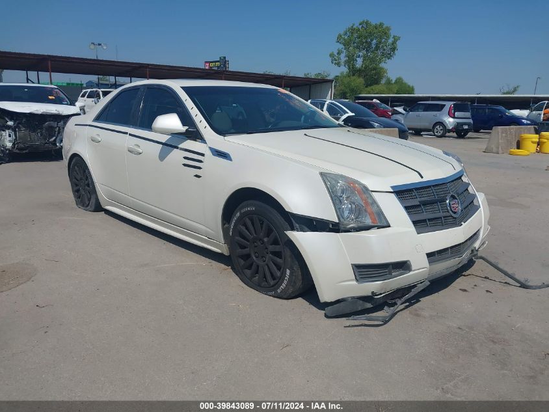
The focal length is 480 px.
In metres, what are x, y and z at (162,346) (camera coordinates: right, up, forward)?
(-0.72, -0.90, 3.07)

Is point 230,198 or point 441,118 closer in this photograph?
point 230,198

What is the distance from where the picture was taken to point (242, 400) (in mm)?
2568

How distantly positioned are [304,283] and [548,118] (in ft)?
91.7

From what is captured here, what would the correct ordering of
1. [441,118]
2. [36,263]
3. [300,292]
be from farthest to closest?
[441,118]
[36,263]
[300,292]

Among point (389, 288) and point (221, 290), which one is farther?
point (221, 290)

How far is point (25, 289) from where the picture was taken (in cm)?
388

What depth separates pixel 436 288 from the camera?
3979mm

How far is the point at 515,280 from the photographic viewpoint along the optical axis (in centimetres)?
404

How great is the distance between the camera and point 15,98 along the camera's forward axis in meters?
10.5

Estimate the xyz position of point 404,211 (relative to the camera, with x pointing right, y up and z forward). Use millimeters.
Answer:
(898, -40, 3307)

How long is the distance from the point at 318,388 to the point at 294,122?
9.19ft

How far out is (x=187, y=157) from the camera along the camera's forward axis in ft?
13.9

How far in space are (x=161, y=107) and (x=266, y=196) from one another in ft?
5.87

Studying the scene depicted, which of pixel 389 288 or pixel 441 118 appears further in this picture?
pixel 441 118

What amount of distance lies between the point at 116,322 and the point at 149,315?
0.23 m

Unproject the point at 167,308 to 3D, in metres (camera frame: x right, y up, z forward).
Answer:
(-0.80, -0.77, 3.59)

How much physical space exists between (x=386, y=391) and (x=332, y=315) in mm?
753

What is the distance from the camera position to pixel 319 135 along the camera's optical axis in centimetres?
438

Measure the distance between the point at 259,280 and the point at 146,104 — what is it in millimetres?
2348

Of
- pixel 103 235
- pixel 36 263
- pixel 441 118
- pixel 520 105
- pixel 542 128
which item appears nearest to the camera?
pixel 36 263

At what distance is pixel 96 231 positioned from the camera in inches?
214

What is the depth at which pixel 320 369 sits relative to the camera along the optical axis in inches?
112
